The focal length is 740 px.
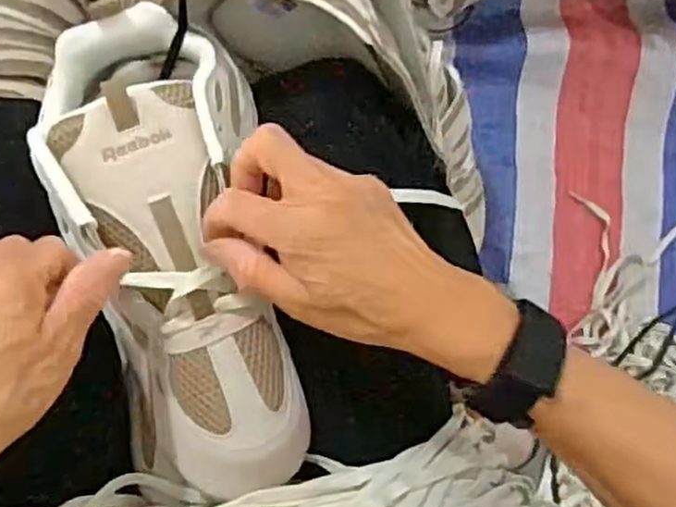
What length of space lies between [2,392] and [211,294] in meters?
0.111

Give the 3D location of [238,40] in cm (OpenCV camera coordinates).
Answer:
(-6.6, -14.1, 49.7)

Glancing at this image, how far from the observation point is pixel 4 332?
0.300m

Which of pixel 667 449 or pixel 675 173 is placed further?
pixel 675 173

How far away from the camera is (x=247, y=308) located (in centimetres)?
37.6

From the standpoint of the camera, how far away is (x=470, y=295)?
0.342 meters

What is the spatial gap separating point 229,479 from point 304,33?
0.280 meters

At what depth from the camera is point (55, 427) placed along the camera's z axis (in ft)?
2.255

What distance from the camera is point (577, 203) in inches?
30.22

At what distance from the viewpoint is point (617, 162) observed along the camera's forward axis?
77.7 cm

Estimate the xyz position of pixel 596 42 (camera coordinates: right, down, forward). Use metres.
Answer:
(0.261, -0.213, 0.757)

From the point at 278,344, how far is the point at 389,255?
0.303 ft

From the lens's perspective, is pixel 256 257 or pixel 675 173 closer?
pixel 256 257

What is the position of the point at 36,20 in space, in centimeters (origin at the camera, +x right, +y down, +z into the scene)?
(-19.8, -15.2, 49.1)

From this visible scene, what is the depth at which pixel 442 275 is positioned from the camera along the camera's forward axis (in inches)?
13.55

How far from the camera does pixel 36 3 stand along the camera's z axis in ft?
1.652

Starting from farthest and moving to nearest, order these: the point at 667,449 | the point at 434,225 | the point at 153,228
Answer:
the point at 434,225
the point at 153,228
the point at 667,449

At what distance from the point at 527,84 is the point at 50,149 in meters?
0.540

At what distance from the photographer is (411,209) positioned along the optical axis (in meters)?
0.519

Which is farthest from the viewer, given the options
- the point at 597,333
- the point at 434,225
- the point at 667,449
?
the point at 597,333

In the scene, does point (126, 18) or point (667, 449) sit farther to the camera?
point (126, 18)

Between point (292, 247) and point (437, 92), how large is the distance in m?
0.340

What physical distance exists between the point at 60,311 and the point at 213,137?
4.43 inches
